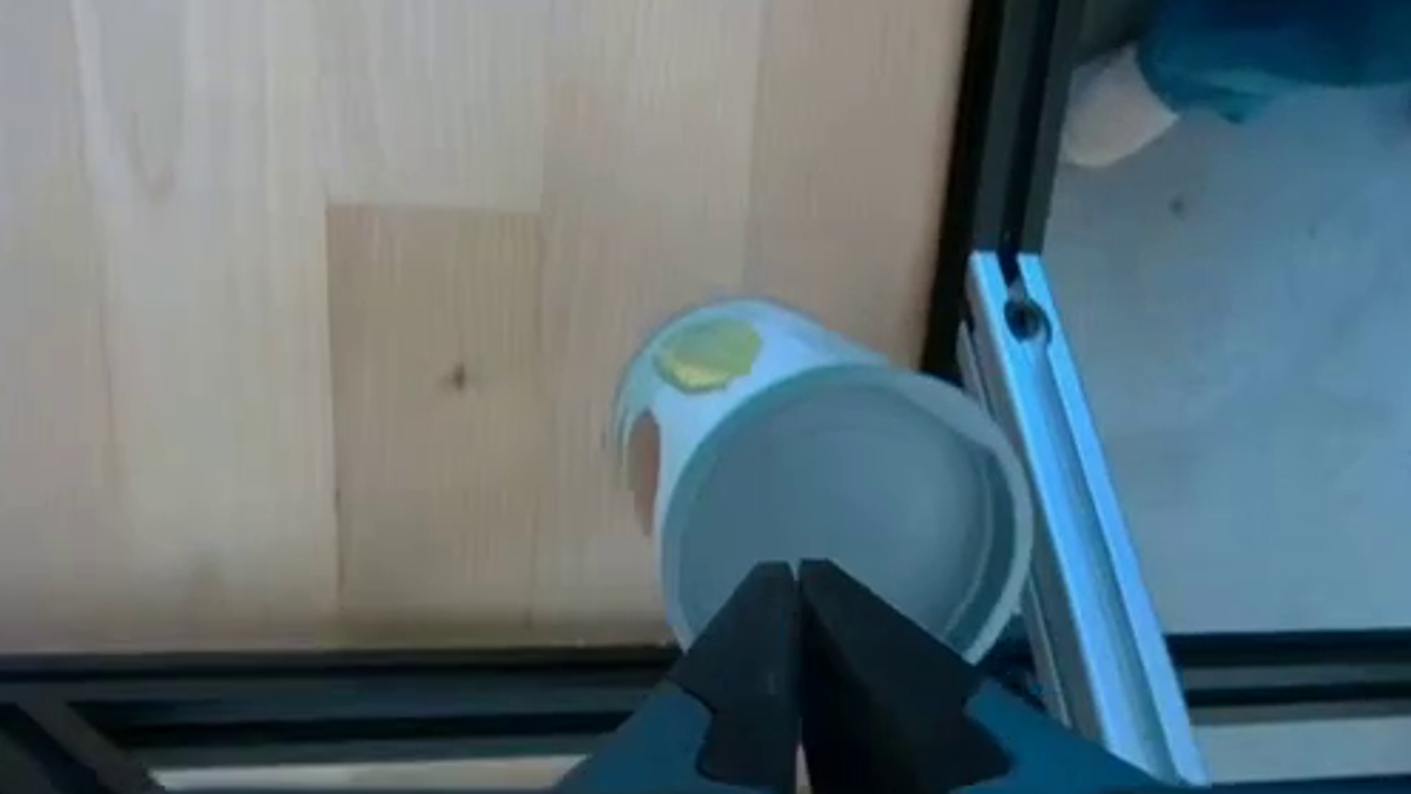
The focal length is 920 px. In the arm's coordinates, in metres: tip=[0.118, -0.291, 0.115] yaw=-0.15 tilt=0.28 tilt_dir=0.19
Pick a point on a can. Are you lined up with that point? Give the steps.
Can: pixel (806, 451)
Going straight down, the gripper lands at: (688, 491)
Error right in the image ≈ 0.021 m
Error up in the image ≈ 0.004 m
Image right, in the arm's axes = (cos(yaw), sin(yaw)) = (cos(-0.15), sin(-0.15)) = (0.989, -0.149)
Image up, in the arm's axes = (-sin(yaw), cos(yaw)) = (0.149, 0.989)
Move = error right × image right + error up × image up = 0.021 × (0.989, -0.149) + 0.004 × (0.149, 0.989) = (0.021, 0.001) m
New position = tip + move = (0.118, -0.291) + (0.021, 0.001) = (0.139, -0.290) m
Distance to move = √(0.021² + 0.001²) = 0.021 m
Lined up (within 0.02 m)? 0.021 ≥ 0.02, so no
